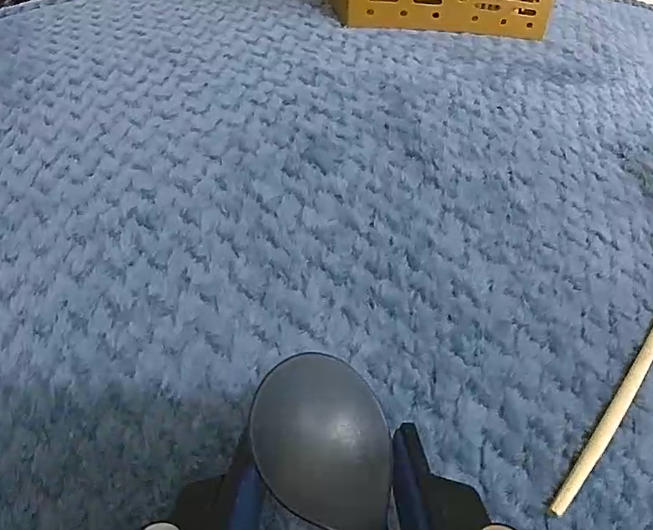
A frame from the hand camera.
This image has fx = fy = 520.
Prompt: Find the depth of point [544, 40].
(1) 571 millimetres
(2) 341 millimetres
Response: (2)

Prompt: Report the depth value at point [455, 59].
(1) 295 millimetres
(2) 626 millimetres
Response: (1)

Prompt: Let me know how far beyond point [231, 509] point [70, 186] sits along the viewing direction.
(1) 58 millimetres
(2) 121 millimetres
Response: (2)

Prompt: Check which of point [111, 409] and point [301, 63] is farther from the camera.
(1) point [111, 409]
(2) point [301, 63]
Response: (2)

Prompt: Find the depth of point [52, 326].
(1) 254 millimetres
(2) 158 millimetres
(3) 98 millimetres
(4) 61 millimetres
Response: (2)

